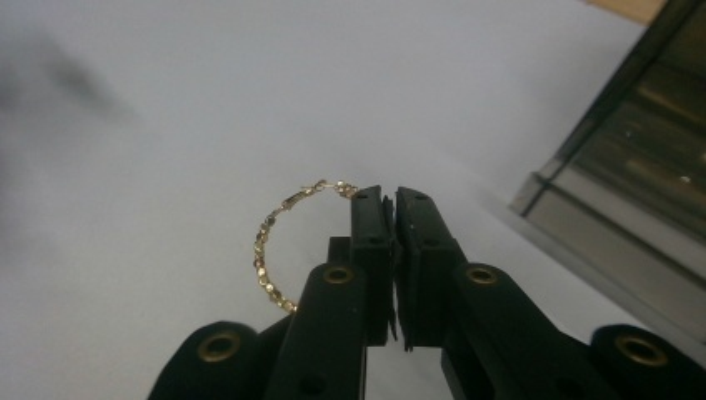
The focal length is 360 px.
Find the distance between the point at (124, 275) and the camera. 18.5 centimeters.
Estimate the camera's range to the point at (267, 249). 18.8 centimeters.
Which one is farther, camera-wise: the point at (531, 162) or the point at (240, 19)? The point at (240, 19).
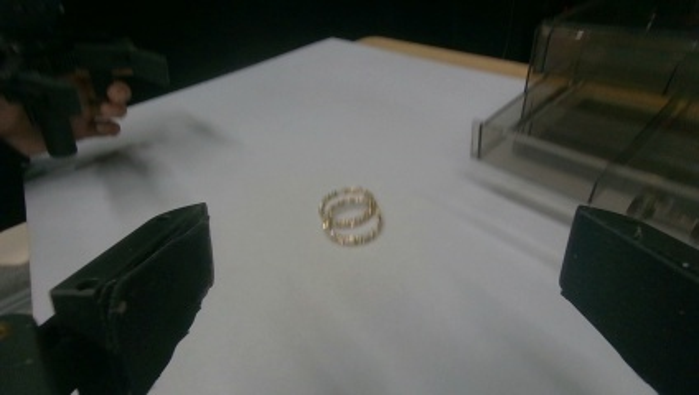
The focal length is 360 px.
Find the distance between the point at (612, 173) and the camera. 18.2 centimeters.
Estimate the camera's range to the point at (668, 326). 6.3 centimeters.
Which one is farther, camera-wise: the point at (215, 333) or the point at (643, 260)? The point at (215, 333).
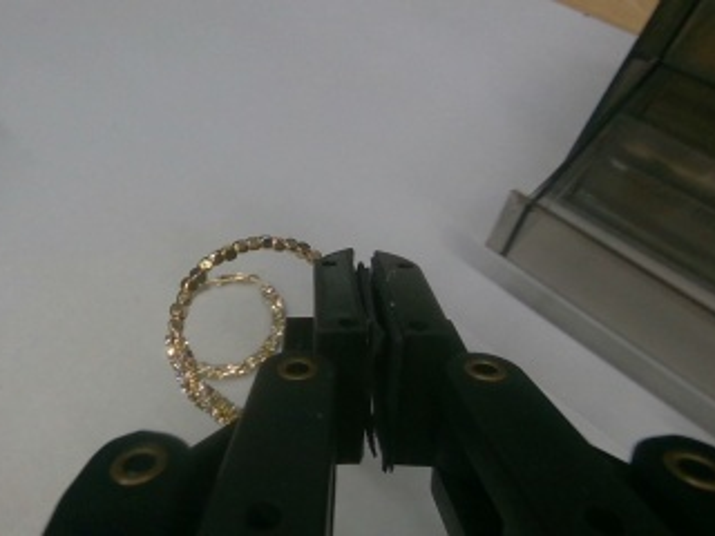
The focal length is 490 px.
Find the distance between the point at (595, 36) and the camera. 29.8 centimeters.
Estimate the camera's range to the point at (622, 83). 17.4 centimeters.
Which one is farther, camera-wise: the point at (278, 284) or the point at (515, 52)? The point at (515, 52).
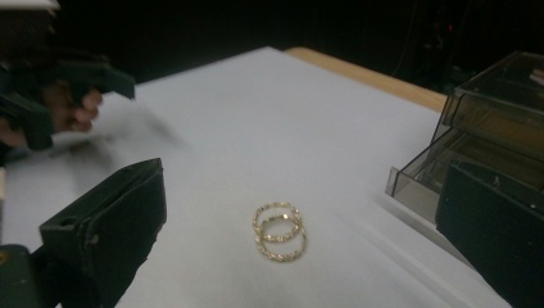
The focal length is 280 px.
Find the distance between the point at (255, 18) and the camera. 98.7 centimeters.
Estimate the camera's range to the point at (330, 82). 48.4 centimeters.
